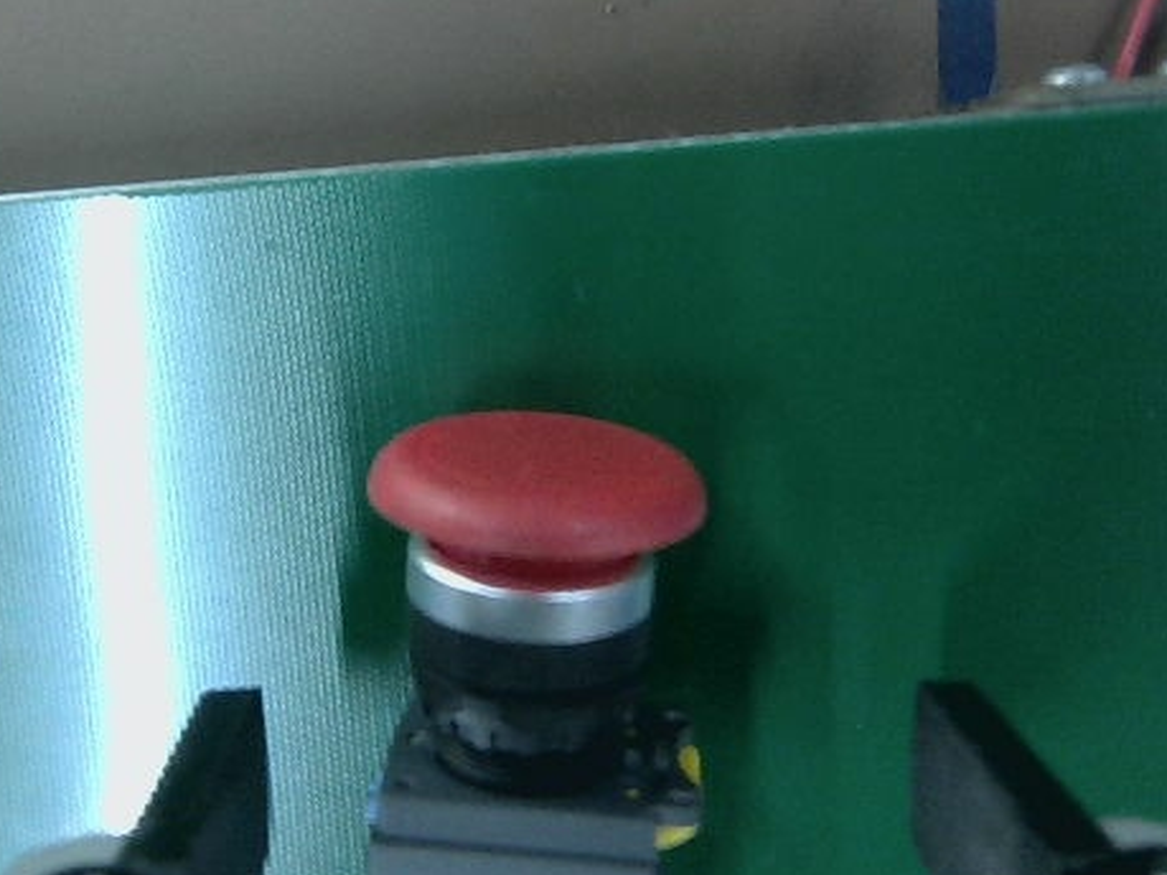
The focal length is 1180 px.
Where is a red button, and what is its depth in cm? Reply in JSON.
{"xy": [522, 499], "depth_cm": 14.0}
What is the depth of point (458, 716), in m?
0.143
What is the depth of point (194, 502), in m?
0.166
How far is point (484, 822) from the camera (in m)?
0.141
